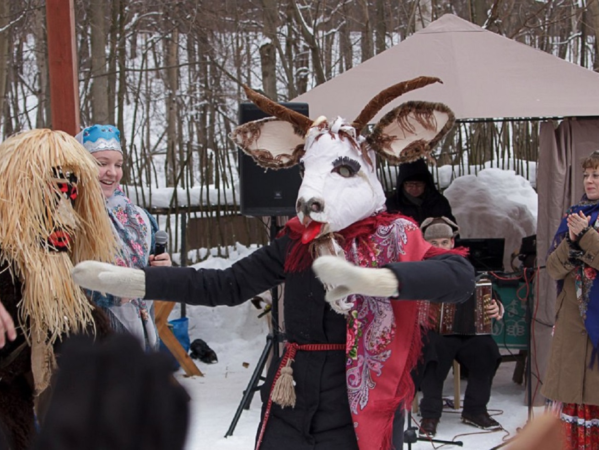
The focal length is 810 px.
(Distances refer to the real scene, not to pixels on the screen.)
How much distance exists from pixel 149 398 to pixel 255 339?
703 cm

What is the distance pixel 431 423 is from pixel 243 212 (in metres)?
1.84

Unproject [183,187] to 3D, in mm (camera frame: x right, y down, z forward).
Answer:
(-1200, -390, 8395)

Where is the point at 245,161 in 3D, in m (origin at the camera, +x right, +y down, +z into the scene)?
(-0.35, -0.40, 5.18)

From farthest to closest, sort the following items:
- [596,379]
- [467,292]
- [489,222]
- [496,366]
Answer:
[489,222], [496,366], [596,379], [467,292]

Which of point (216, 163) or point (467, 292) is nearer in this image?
point (467, 292)

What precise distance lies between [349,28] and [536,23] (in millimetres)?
3952

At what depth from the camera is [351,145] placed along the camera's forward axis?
252 centimetres

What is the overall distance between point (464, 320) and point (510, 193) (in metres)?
2.11

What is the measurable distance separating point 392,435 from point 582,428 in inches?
91.4

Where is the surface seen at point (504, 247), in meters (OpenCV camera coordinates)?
(1.65, 0.18, 6.46)

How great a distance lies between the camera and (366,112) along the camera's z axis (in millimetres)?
2567

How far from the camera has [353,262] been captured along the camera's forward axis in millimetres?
2393

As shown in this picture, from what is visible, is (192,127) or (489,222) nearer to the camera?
(489,222)

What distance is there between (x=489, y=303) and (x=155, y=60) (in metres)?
14.8

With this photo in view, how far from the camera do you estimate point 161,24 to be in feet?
54.9

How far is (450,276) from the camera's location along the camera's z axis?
214 cm

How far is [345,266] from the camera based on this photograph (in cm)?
189

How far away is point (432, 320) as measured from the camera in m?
2.92

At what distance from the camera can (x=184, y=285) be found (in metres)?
2.35

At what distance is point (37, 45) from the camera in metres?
12.6

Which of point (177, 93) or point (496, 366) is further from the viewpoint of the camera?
point (177, 93)

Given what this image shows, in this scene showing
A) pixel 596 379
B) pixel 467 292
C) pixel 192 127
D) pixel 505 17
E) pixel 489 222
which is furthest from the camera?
pixel 192 127
